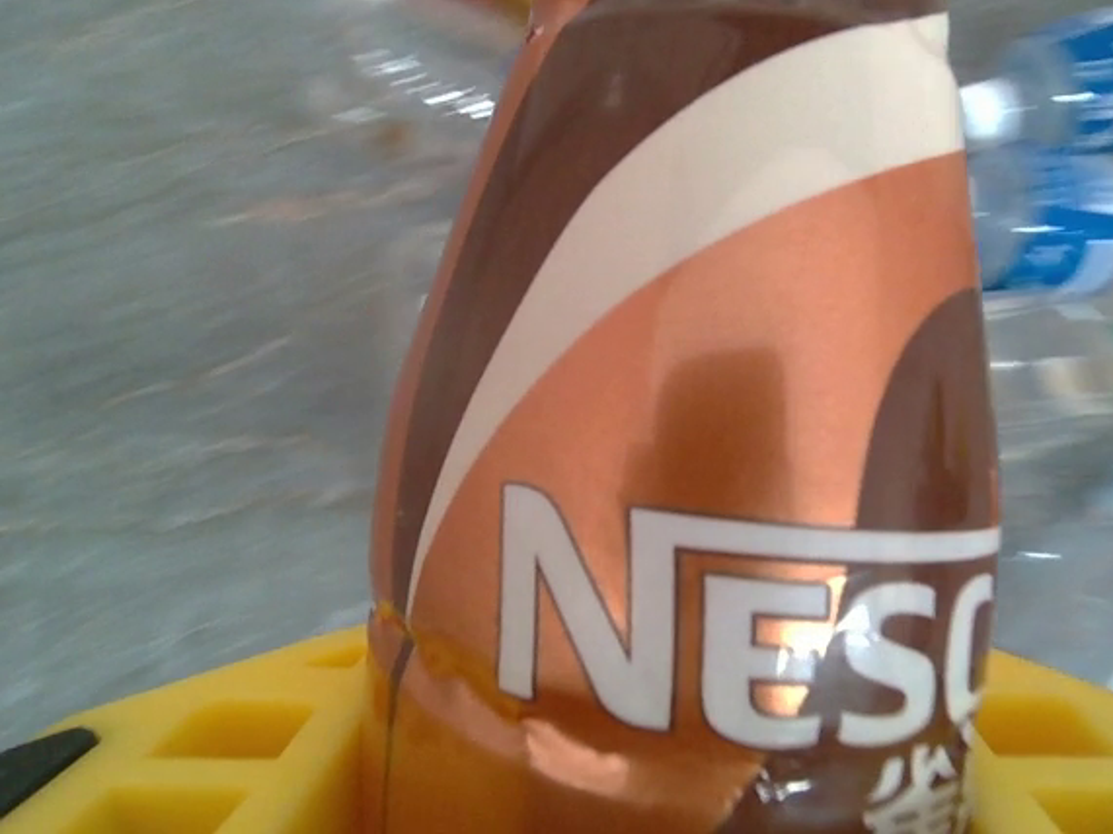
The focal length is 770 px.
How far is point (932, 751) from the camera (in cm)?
5.5
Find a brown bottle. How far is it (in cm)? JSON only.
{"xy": [687, 540], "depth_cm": 5.4}
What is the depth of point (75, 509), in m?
0.220
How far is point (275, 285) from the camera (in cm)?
25.7
